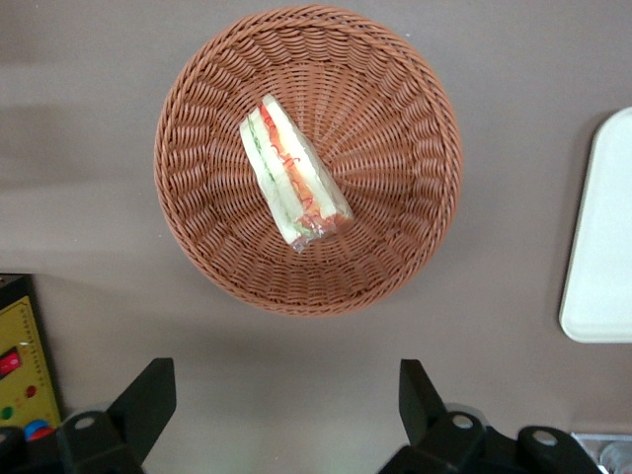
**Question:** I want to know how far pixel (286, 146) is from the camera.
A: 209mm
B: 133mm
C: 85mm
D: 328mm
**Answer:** D

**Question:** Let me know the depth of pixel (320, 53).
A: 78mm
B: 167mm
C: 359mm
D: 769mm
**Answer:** C

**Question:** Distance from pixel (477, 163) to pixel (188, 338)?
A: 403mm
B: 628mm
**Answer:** A

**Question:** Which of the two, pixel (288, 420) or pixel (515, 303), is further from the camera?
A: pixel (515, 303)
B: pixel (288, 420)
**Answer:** B

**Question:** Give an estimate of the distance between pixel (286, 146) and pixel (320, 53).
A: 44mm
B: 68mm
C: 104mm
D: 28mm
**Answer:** C

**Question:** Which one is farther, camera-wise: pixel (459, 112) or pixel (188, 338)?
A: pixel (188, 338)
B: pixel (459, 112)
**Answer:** A

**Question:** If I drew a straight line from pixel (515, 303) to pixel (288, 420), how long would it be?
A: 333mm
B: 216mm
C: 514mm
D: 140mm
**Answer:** A

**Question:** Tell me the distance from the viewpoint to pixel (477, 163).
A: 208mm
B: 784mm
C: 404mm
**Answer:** C

